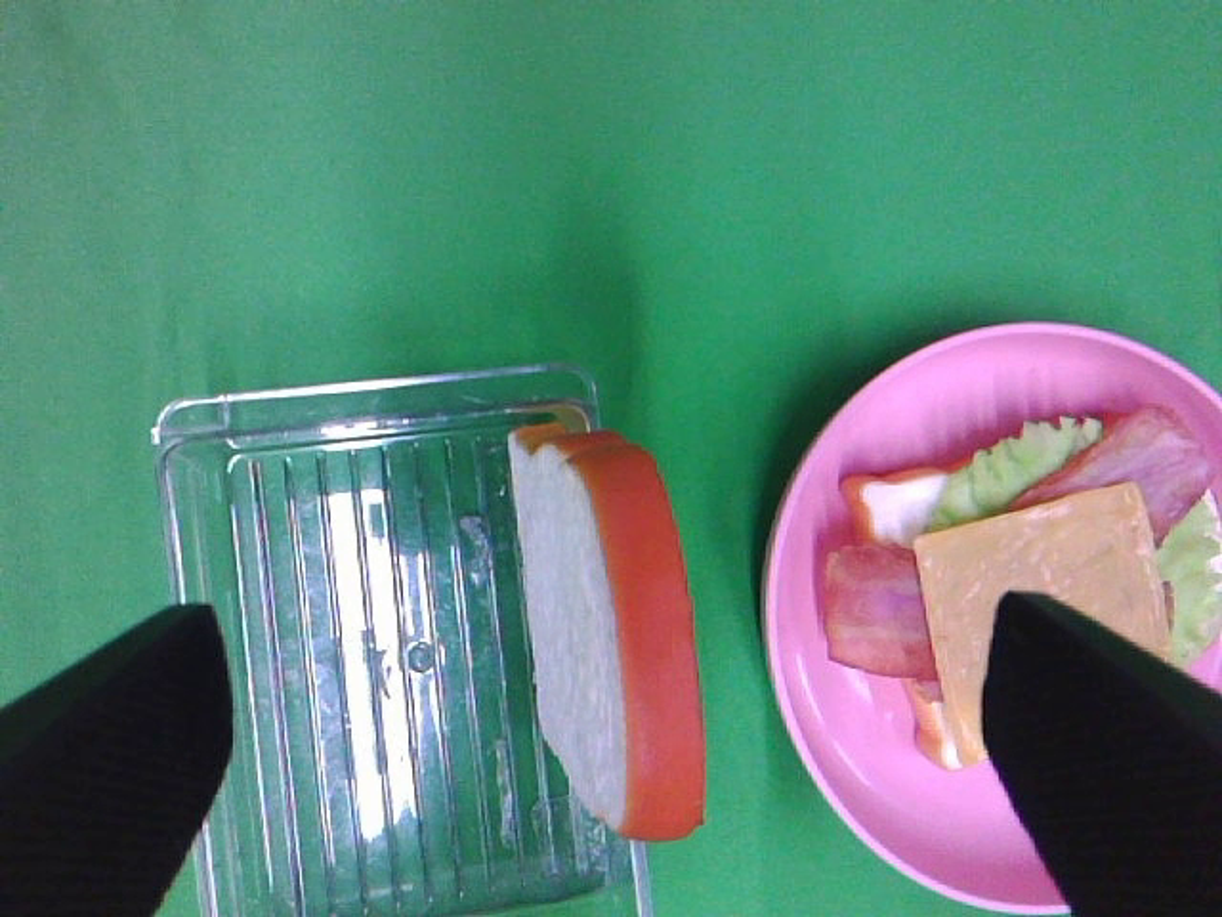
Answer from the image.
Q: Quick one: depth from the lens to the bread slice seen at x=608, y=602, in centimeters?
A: 21.3cm.
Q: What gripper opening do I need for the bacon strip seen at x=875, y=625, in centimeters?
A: 3.5cm.
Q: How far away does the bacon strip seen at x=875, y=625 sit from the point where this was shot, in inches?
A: 13.1in.
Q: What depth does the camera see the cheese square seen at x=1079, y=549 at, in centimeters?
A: 33.5cm.
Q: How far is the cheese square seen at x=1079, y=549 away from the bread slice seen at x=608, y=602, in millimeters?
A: 206mm.
